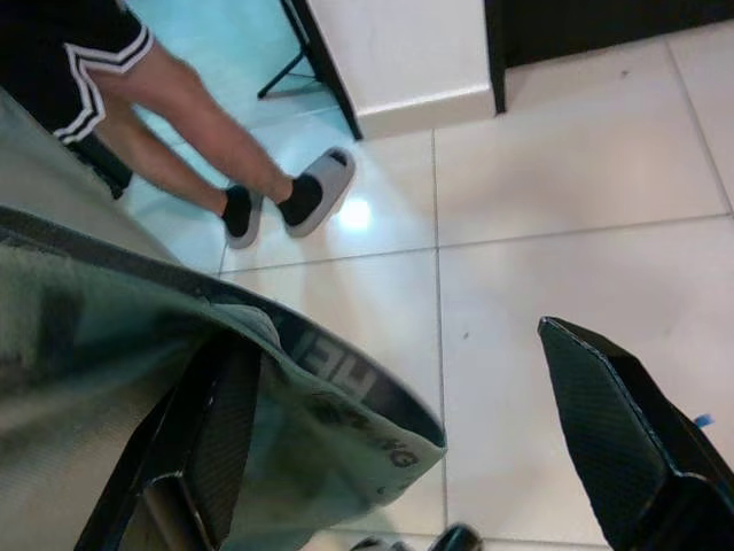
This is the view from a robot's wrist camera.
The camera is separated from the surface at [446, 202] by 104 cm.
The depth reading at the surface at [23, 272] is 8 cm.
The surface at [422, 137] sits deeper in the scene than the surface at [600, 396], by 105 cm.
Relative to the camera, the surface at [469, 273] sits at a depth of 93 cm.
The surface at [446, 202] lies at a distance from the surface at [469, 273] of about 19 cm.
